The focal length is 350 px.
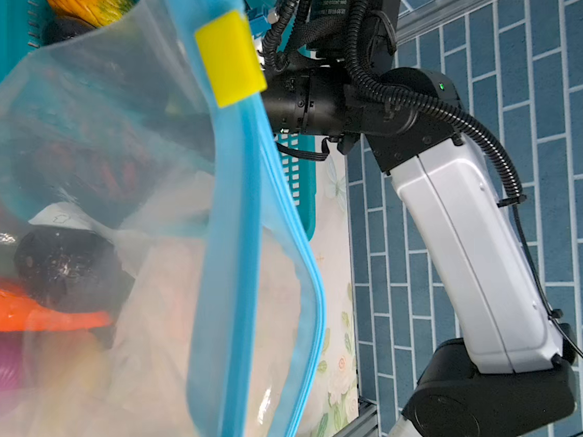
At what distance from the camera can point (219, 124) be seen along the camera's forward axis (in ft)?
0.27

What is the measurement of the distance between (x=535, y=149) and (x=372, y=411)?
55.2cm

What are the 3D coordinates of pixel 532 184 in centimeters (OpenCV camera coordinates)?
(38.6, -4.5, 67.1)

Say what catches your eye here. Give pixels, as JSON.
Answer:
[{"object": "yellow slider", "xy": [229, 58]}, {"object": "zipper", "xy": [232, 256]}]

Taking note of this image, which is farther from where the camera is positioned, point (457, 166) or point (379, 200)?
point (379, 200)

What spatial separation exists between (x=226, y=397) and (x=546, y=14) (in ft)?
2.62

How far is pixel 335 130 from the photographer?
32.8cm

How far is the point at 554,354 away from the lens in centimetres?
31.3

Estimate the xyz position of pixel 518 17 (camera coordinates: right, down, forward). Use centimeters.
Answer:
(35.9, -30.2, 69.8)

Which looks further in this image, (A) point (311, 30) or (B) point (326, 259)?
(B) point (326, 259)

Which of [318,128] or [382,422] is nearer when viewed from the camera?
[318,128]

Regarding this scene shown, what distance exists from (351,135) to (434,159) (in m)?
0.07

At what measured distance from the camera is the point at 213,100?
83 millimetres

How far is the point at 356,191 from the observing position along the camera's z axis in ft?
2.76

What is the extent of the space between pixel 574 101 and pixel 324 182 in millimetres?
383

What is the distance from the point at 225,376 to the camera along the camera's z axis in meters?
0.07

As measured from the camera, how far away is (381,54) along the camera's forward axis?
32.7 centimetres

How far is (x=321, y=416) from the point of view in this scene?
626mm
